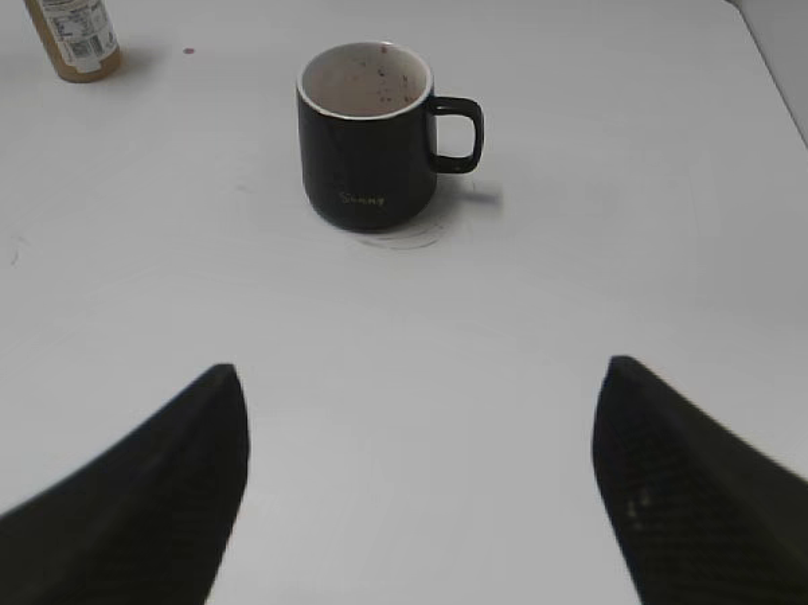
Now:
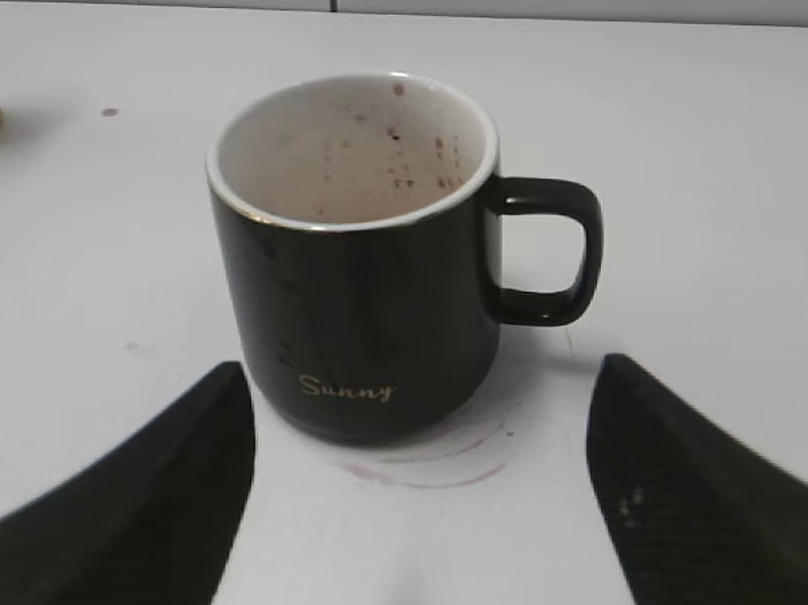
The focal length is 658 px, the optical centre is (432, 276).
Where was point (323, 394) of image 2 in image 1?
[350, 202]
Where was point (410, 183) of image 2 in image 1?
[389, 99]
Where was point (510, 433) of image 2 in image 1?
[441, 227]
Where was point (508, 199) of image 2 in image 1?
[438, 107]
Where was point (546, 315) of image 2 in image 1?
[458, 168]
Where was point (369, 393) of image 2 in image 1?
[373, 201]
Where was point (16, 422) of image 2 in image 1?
[190, 222]
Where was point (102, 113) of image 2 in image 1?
[184, 51]
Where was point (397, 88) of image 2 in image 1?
[383, 49]
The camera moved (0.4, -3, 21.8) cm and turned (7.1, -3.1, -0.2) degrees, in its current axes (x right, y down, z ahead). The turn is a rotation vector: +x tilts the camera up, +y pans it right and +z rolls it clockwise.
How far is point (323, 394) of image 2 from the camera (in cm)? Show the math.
In image 1: (350, 202)
Lens distortion: small
Corrected for the turn = (350, 202) rotated by (-7.1, 3.1, 0.2) degrees = (386, 284)
Shift in y = 284 - 394 = -110 px
Pixels from centre = 284 - 276 = 8 px
Depth = (focal length * move down - pixels from centre * move ahead) / shift = (658 * (-3) - 8 * 21.8) / (-110) = (-1974 - 174.4) / (-110) = -2148.4 / (-110) = 19.5 cm
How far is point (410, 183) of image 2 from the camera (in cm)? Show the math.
In image 1: (389, 99)
Lens distortion: small
Corrected for the turn = (389, 99) rotated by (-7.1, 3.1, 0.2) degrees = (426, 184)
Shift in x = 426 - 410 = 16 px
Pixels from centre = 426 - 432 = -6 px
Depth = (focal length * move right - pixels from centre * move ahead) / shift = (658 * 0.4 - (-6) * 21.8) / 16 = (263.2 - (-130.8)) / 16 = 394 / 16 = 24.6 cm
